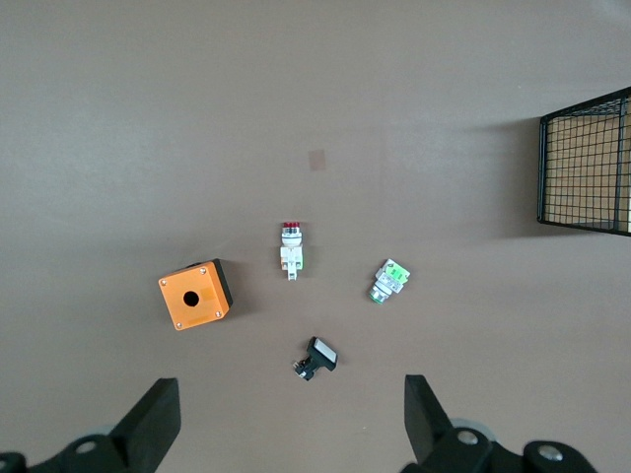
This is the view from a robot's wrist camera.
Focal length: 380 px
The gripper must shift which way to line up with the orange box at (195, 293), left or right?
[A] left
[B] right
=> [A] left
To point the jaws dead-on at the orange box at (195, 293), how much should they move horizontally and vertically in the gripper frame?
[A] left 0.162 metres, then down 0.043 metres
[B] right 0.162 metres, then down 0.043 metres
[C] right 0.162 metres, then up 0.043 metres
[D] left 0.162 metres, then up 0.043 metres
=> [A] left 0.162 metres, then down 0.043 metres
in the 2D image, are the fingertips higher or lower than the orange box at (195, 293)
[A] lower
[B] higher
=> [A] lower
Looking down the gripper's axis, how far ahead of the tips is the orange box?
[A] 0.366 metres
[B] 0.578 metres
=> [A] 0.366 metres
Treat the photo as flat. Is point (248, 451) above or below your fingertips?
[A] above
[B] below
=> [B] below
